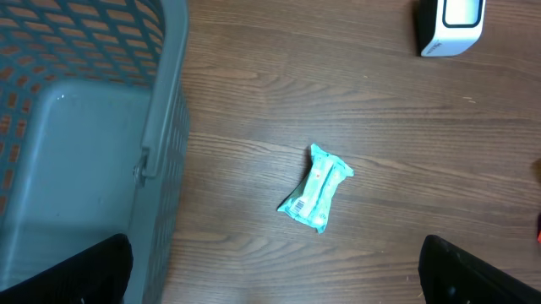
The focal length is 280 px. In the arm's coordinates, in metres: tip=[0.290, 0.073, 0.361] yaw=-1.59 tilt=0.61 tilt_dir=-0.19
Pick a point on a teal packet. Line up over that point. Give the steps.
Teal packet: at (307, 203)
Spot straight below the gripper: (245, 205)
Error right in the picture ≈ 0.099 m
Error up in the picture ≈ 0.004 m
Picture right, in the arm's axes = (cos(yaw), sin(yaw)) = (cos(-1.59), sin(-1.59)) = (-0.019, -1.000)
Picture up, in the arm's axes = (-sin(yaw), cos(yaw)) = (1.000, -0.019)
Move = error right · picture right + error up · picture up = 0.099 · (-0.019, -1.000) + 0.004 · (1.000, -0.019) = (0.002, -0.099) m
New position = tip + move = (0.290, 0.073) + (0.002, -0.099) = (0.292, -0.026) m
Length of the move = √(0.002² + (-0.099)²) = 0.099 m
Already lined up (within 0.02 m)? 0.099 ≥ 0.02, so no
